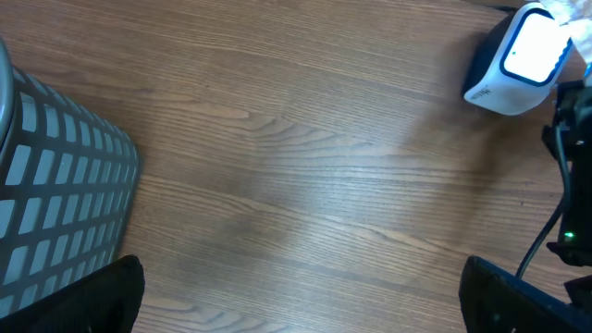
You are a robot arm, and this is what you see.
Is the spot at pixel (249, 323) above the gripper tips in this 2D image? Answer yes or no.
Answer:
no
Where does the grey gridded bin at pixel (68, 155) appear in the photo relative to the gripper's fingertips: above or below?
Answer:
above
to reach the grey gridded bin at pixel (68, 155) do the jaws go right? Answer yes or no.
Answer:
no
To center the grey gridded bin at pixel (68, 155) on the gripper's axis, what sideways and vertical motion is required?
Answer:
18.5 centimeters left, 2.5 centimeters down
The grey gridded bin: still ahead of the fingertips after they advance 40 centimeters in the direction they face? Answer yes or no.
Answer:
no
